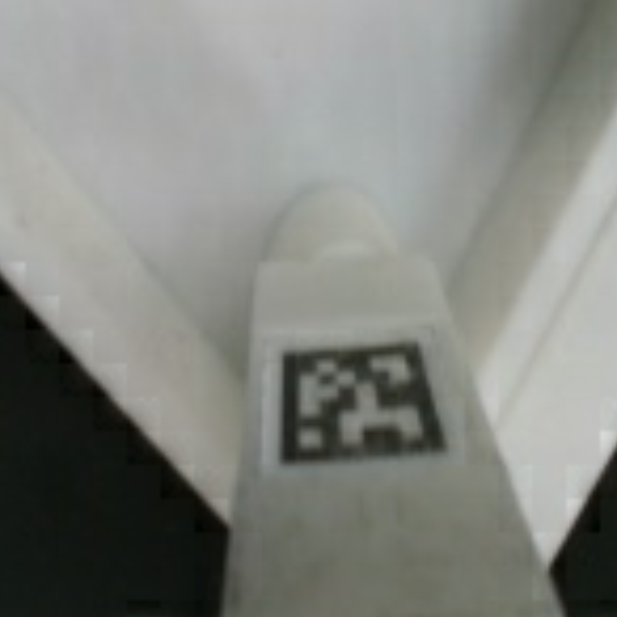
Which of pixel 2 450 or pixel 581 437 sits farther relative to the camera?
pixel 2 450

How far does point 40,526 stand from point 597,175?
0.127 metres

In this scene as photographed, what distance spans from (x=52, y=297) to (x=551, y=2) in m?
0.103

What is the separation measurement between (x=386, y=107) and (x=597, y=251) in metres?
0.045

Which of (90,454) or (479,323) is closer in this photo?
(479,323)

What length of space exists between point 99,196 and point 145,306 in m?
0.018

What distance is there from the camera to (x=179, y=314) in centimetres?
14.4

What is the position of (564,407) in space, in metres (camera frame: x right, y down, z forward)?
(0.049, 0.011, 0.127)

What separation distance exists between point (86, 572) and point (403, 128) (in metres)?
0.093

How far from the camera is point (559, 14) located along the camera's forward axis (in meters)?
0.138

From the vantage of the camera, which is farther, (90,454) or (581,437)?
(90,454)

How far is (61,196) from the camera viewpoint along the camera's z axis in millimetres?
132

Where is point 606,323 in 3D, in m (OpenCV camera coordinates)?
(0.056, 0.002, 0.124)

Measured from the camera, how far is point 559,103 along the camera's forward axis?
0.445ft

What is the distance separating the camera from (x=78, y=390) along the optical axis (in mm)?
150

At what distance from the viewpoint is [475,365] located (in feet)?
0.415

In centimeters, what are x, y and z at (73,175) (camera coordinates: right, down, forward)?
(-4.8, -1.5, 13.9)

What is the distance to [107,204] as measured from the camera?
0.141m

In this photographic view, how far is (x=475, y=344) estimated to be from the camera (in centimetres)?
12.9

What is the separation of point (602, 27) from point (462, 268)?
3.9cm

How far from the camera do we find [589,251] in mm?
121
